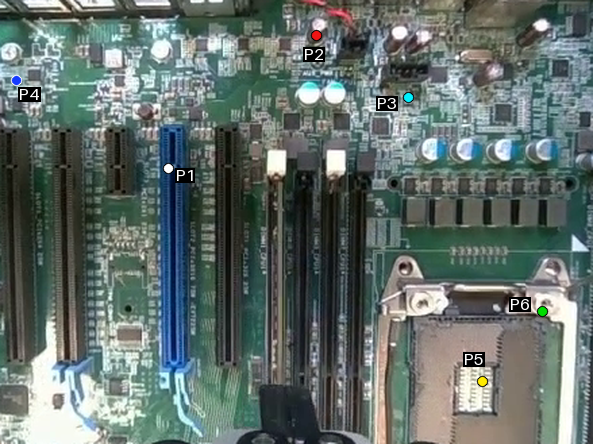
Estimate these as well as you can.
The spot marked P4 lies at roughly 19.7cm from the camera.
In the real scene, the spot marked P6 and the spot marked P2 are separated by 13.2cm, point to point.
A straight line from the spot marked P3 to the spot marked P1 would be 9.4cm long.
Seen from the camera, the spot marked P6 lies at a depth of 20.7cm.
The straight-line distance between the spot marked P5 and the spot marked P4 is 21.4cm.
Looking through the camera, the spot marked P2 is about 19.5cm away.
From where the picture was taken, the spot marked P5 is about 21.0cm away.
